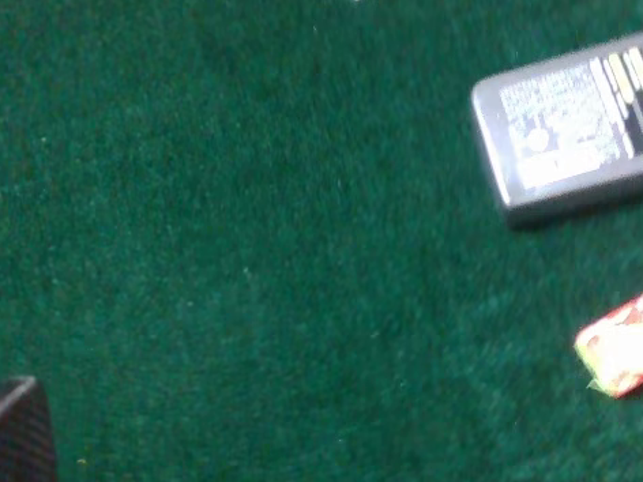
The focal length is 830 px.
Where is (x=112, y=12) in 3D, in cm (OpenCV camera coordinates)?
(-10.8, -11.8, 43.3)

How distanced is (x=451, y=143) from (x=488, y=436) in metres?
0.13

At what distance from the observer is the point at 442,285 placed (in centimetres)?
37.1

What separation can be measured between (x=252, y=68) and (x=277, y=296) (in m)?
0.12

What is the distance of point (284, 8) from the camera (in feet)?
1.37

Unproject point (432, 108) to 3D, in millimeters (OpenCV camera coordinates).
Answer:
(53, -64, 393)

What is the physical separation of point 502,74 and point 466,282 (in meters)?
0.09

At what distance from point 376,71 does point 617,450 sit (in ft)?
0.67

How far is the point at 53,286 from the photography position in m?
0.40

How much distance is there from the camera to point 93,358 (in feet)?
1.27

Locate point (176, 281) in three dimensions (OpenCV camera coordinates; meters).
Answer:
(-0.068, 0.019, 0.391)

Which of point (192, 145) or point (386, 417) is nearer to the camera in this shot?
point (386, 417)

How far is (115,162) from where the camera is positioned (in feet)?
1.35

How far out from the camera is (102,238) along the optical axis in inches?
15.83

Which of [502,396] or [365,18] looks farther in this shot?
[365,18]

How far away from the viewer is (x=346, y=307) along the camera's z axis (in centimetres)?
37.5

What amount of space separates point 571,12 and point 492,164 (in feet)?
0.34

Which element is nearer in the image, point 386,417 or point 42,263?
point 386,417

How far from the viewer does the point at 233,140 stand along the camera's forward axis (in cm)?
40.4

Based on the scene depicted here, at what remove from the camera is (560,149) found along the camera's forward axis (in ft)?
1.13

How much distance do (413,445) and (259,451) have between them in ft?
0.22
